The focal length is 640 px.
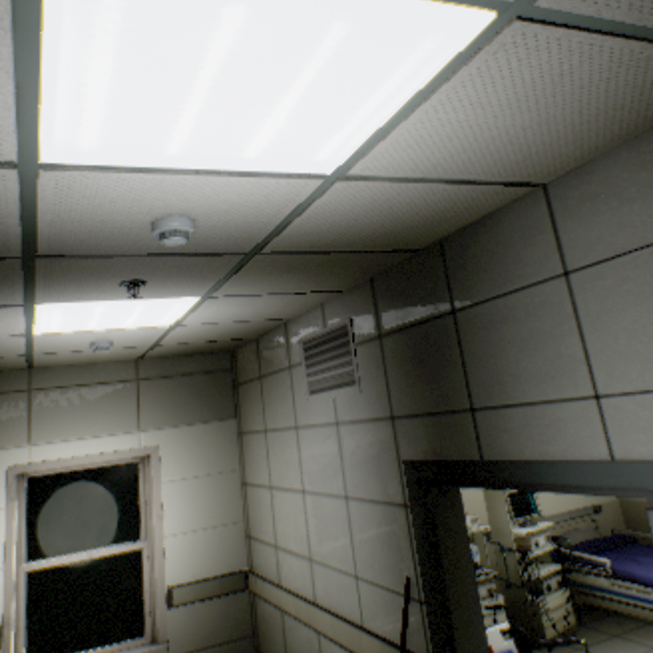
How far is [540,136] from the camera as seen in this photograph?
210 centimetres

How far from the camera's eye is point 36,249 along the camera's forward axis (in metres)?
2.68

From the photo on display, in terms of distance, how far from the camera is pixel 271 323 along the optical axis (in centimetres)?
547

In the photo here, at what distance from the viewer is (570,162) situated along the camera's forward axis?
2394 millimetres

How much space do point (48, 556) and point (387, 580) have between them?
12.0 feet

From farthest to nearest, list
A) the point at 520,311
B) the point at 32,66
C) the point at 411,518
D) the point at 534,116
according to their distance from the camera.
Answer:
1. the point at 411,518
2. the point at 520,311
3. the point at 534,116
4. the point at 32,66

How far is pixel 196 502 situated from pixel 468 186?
17.0ft

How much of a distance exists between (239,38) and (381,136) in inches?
29.4

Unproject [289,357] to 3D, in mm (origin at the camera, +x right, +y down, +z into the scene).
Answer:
(-313, 211, 5559)

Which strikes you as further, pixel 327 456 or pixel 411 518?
pixel 327 456

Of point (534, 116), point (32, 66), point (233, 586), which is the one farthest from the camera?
point (233, 586)

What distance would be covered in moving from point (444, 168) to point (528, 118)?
1.36ft

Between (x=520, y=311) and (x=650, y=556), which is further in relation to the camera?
(x=650, y=556)

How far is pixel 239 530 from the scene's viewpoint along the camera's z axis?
692 centimetres

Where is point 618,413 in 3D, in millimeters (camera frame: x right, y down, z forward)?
(1085, 296, 2475)

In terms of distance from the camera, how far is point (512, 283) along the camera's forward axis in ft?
9.57

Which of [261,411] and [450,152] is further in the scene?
[261,411]

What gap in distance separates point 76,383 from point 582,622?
6056 millimetres

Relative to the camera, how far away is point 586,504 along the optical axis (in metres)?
8.71

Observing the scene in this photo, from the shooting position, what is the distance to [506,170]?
7.85 feet

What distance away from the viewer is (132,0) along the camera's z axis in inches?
45.0

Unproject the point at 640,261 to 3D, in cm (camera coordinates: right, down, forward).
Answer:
(113, -25, 229)

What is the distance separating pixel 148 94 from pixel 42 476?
18.9 feet
